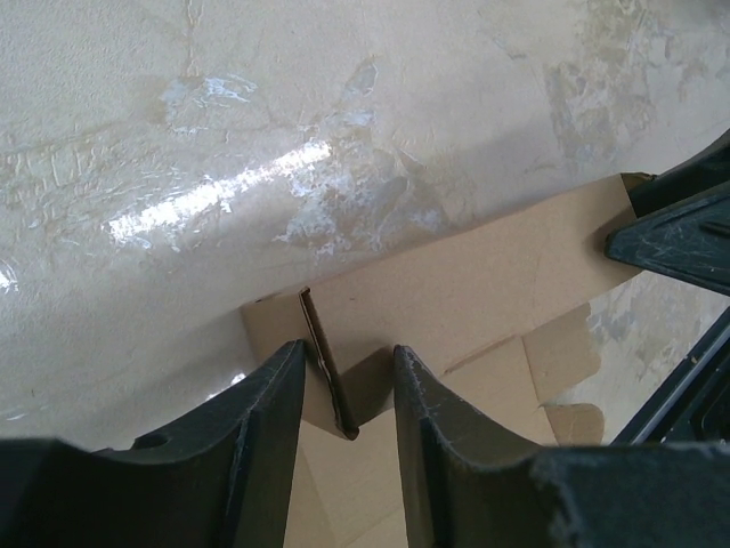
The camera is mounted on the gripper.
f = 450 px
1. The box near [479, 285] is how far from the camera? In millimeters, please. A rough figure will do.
170 mm
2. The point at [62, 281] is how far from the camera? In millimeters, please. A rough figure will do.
180 mm
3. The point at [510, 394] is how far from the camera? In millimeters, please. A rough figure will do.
304 mm
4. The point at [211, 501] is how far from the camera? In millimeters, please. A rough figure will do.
58 mm
